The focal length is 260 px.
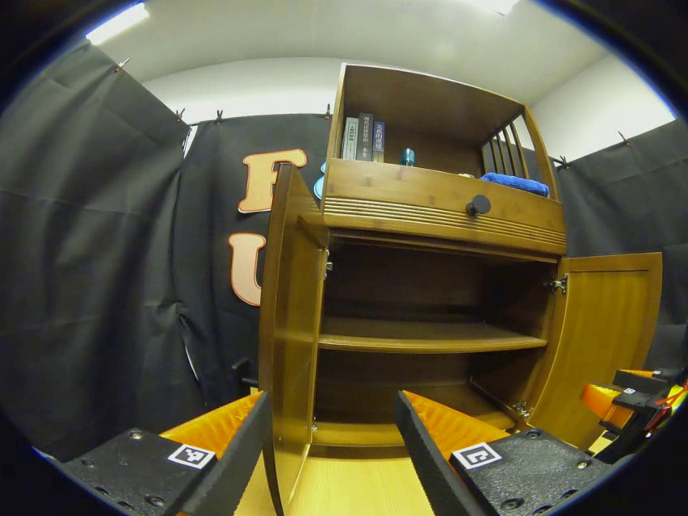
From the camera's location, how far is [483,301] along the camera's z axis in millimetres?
788

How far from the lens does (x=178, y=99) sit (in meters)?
0.930

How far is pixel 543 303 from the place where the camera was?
0.491 metres

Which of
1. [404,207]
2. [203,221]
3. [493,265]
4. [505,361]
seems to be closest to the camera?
[404,207]

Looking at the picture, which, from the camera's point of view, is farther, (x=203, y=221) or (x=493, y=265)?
(x=203, y=221)

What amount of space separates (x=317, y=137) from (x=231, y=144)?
40.8 cm

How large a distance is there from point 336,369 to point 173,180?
1.106 meters

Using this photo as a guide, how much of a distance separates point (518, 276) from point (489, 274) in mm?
161

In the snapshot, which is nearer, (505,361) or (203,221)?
(505,361)

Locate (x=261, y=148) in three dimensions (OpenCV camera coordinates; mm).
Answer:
(-362, -555, 1014)

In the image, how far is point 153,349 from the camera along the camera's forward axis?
0.748 metres

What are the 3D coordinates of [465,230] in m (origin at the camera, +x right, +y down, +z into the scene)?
(0.229, -0.061, 0.448)

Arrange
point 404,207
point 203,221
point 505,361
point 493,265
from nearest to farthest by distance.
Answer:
point 404,207 < point 505,361 < point 493,265 < point 203,221

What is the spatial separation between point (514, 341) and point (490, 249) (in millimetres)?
254

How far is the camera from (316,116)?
103.9 cm

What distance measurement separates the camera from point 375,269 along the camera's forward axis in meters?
0.782

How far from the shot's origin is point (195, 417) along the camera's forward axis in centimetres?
82.0

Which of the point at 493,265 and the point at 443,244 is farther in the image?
the point at 493,265

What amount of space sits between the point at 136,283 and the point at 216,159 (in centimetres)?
70.8

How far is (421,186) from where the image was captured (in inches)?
18.06

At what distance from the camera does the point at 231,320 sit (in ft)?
3.257

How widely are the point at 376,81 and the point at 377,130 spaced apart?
7.40 inches

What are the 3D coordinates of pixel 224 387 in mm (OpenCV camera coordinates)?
(-571, 702, 1002)
